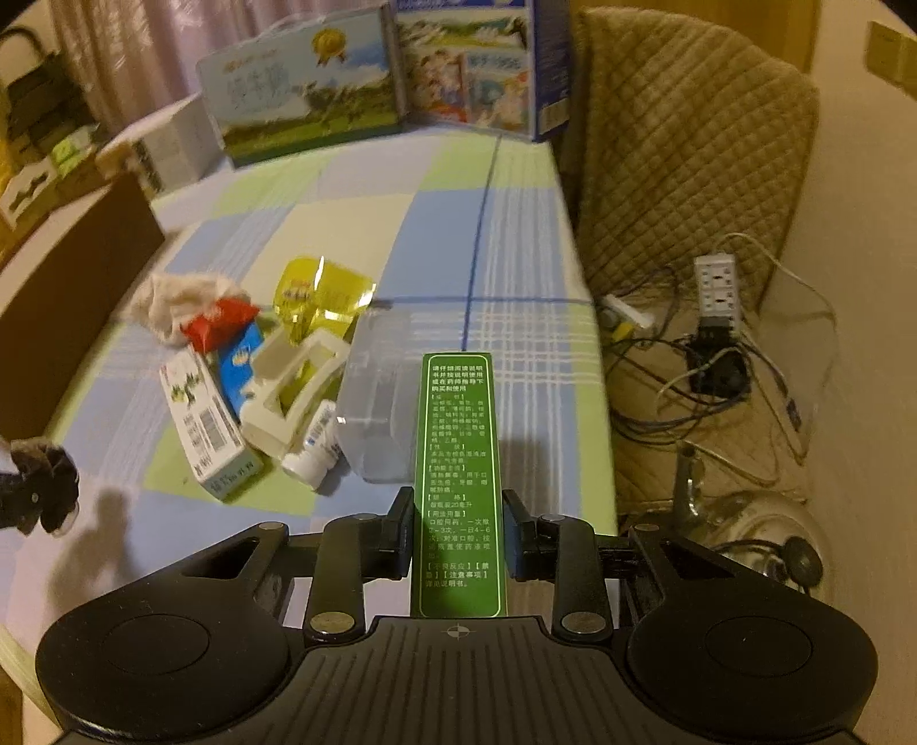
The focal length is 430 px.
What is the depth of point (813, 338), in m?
0.54
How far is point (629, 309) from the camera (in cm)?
68.5
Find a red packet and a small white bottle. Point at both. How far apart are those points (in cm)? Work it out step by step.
Red packet: pixel (215, 329), depth ≈ 28.6 cm
Small white bottle: pixel (316, 456), depth ≈ 22.4 cm
Difference in the image plane ≈ 13.7 cm
Depth difference = 28.6 - 22.4 = 6.2 cm
Total distance = sqrt(difference in the image plane^2 + depth difference^2) = sqrt(13.7^2 + 6.2^2) = 15.0 cm
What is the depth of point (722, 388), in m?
0.60
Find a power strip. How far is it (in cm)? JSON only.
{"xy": [714, 270], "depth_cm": 61.8}
